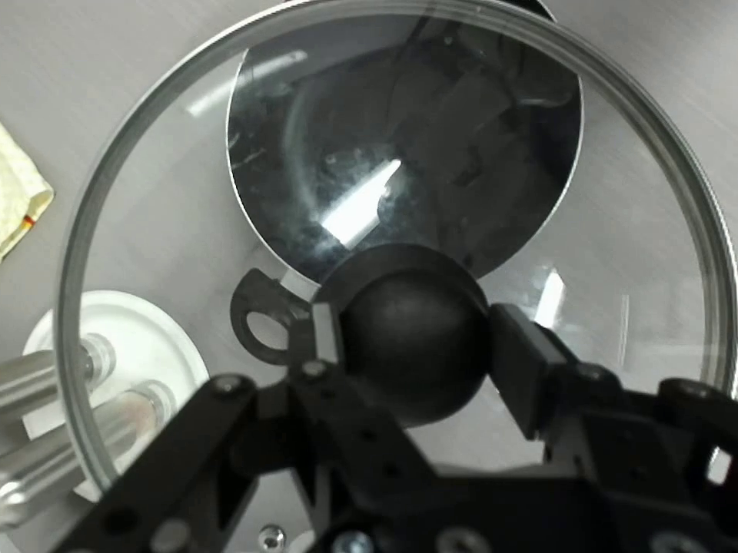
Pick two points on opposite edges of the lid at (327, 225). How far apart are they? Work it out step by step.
Actual span: about 24.2 cm
Endpoints: (63, 266), (700, 168)
Span in pixels = sqrt((700 - 63)^2 + (266 - 168)^2) = 644 px
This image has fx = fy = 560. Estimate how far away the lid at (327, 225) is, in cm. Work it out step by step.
Distance = focal length * actual span / span in pixels = 560 * 24.2 / 644 = 21.0 cm
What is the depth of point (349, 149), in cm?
22.1
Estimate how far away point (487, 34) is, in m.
0.218
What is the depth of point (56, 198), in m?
0.602
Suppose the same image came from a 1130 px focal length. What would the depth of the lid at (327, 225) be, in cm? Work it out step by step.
Distance = focal length * actual span / span in pixels = 1130 * 24.2 / 644 = 42.5 cm
